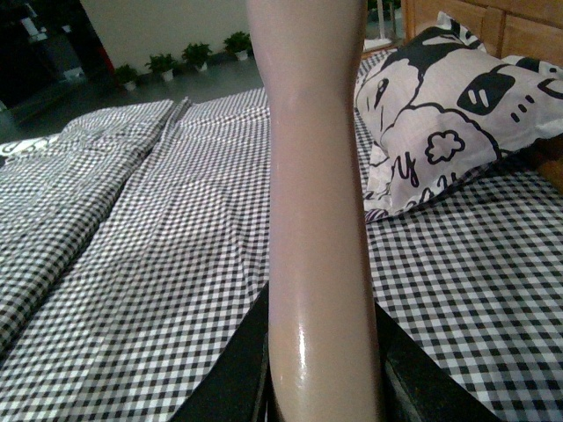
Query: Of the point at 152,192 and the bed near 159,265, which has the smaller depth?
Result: Should be the bed near 159,265.
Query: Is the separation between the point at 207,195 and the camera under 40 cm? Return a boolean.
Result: False
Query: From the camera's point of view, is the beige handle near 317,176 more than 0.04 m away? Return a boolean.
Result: True
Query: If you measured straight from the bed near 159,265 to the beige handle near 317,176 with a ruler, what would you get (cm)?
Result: Roughly 73 cm.
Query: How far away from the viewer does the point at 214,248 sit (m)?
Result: 0.76 m from the camera.
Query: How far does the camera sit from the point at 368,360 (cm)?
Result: Around 7 cm.
